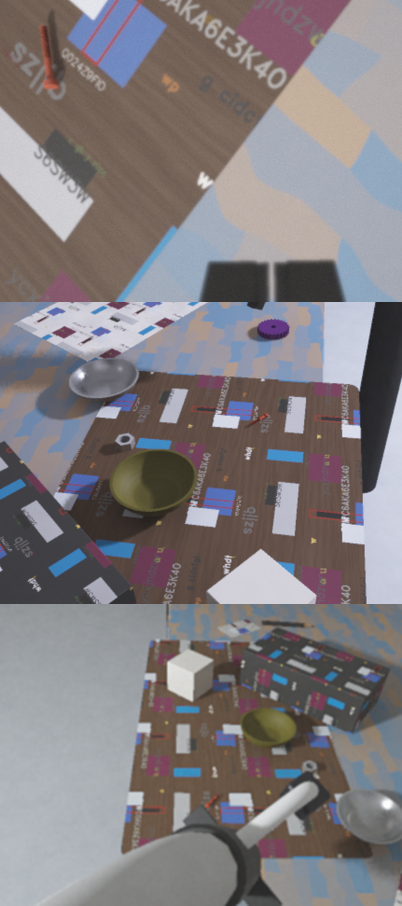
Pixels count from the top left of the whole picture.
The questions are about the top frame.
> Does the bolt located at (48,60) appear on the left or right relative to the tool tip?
The bolt located at (48,60)? left.
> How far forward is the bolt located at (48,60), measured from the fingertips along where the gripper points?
Something like 125 millimetres.
